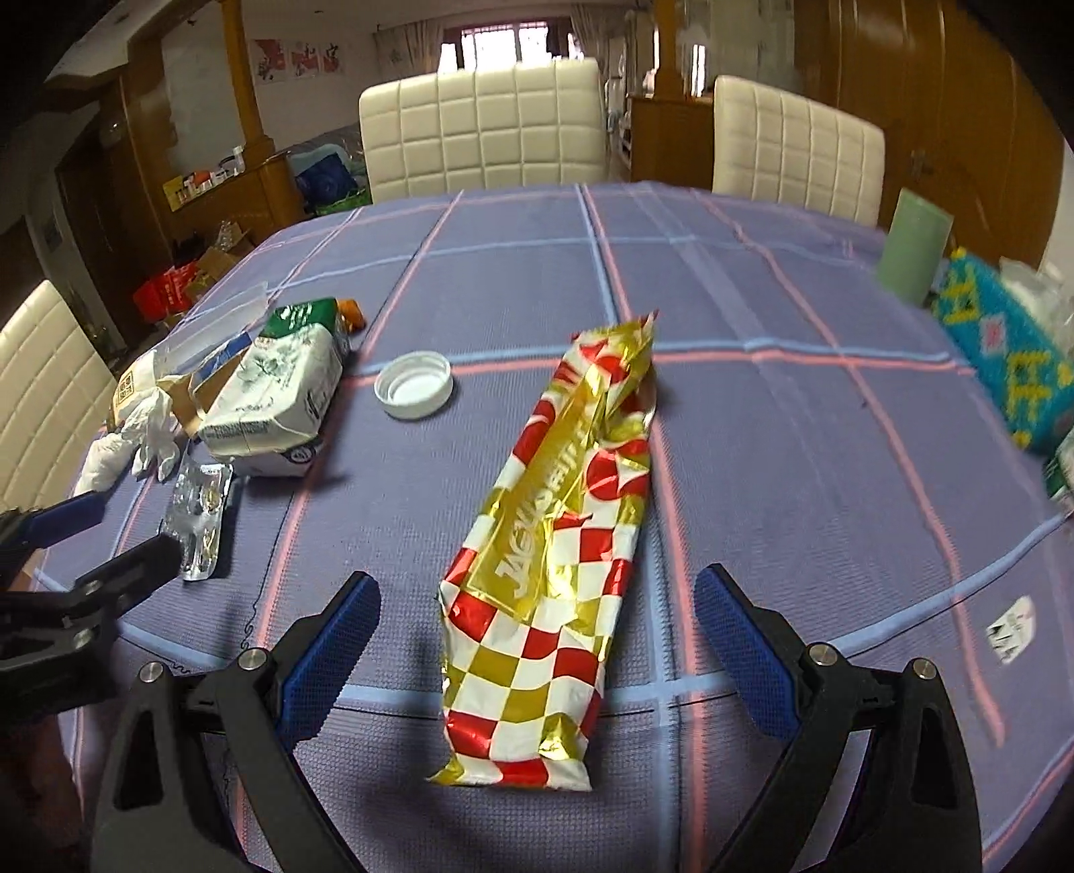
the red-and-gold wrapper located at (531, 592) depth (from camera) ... 13 centimetres
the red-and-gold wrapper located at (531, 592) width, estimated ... 5 centimetres
